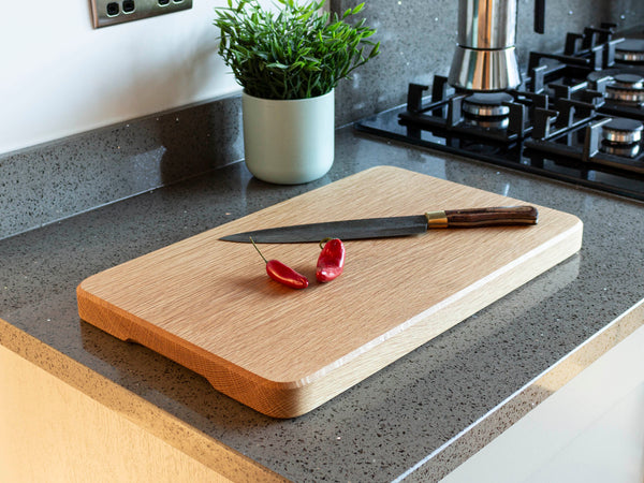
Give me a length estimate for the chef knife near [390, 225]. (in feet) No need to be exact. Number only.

1

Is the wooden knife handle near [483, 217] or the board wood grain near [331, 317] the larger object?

board wood grain

